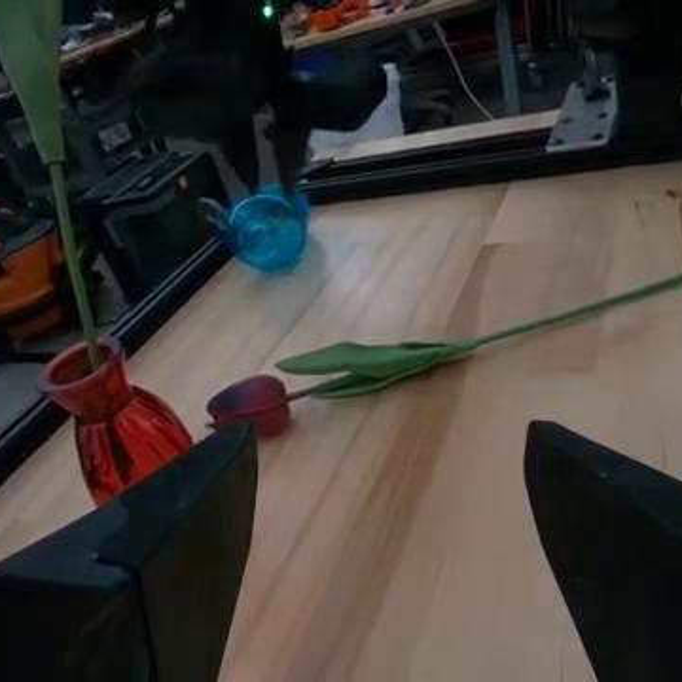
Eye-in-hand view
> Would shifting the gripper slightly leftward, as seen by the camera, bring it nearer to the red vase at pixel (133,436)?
yes
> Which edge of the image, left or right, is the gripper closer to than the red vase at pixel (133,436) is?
right
